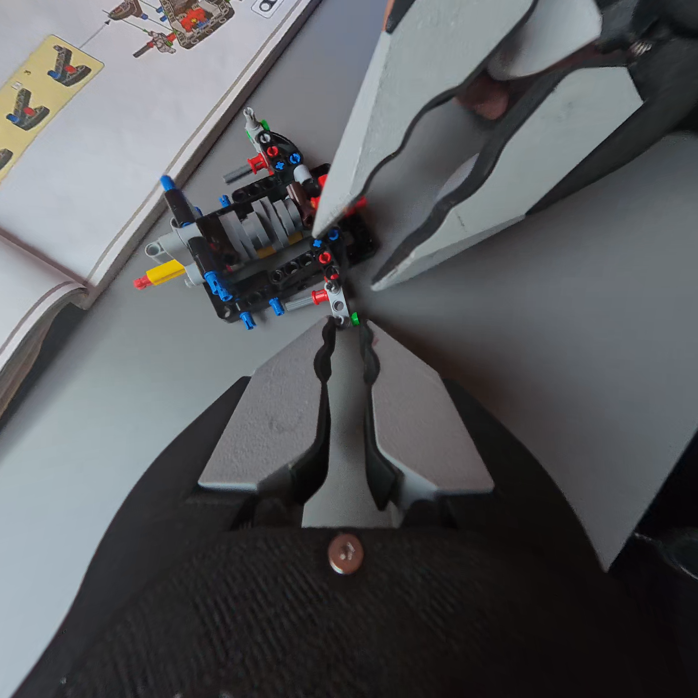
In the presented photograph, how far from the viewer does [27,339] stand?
0.137m

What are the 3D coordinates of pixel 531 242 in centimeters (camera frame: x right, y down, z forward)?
(10.2, -6.0, 16.4)

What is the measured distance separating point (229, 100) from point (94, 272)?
0.405 feet

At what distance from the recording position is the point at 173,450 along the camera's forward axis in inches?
2.80

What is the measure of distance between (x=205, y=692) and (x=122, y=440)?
0.144 meters

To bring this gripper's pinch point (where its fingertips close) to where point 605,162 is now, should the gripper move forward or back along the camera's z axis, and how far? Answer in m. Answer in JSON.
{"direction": "back", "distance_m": 0.054}

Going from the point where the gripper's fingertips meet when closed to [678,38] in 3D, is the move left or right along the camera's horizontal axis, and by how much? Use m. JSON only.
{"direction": "right", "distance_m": 0.093}

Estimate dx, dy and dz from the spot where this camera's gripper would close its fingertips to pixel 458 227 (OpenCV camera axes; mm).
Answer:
(42, -31, -42)

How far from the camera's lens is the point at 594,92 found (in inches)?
3.51

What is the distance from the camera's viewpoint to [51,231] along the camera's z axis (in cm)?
15.7

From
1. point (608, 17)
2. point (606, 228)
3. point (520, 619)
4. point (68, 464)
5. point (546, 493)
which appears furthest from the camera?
point (606, 228)

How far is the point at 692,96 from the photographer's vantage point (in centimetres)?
8.9

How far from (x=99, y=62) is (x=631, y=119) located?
26.8 centimetres

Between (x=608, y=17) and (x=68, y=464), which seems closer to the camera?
(x=608, y=17)

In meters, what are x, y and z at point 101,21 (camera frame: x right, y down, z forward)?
(-0.150, -0.198, 0.177)

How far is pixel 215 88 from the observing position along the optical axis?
17.1 cm

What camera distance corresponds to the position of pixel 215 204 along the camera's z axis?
166 mm

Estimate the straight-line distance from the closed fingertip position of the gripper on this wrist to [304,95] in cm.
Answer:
14.4

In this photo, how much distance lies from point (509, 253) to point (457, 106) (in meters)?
0.097

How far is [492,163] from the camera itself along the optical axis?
0.328ft

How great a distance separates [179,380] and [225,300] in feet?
0.181

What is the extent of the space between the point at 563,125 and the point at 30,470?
26.4 cm

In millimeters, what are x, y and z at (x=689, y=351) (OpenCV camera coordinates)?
(180, 1, 155)

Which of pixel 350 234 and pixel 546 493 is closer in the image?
pixel 546 493

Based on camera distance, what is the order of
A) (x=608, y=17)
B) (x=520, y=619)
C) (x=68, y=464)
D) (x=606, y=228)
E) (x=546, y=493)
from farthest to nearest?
1. (x=606, y=228)
2. (x=68, y=464)
3. (x=608, y=17)
4. (x=546, y=493)
5. (x=520, y=619)

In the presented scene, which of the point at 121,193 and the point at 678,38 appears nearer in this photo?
the point at 678,38

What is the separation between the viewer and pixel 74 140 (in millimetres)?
165
